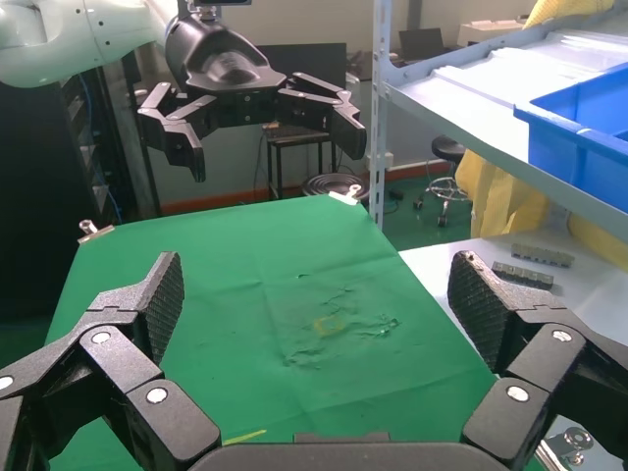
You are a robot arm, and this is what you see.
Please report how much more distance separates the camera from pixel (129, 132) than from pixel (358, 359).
143.5 cm

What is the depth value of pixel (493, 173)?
91.3 cm

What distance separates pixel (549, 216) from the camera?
97.3 cm

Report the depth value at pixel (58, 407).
8.8 cm

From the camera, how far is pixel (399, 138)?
247.9 cm

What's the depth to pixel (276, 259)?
73.8 cm

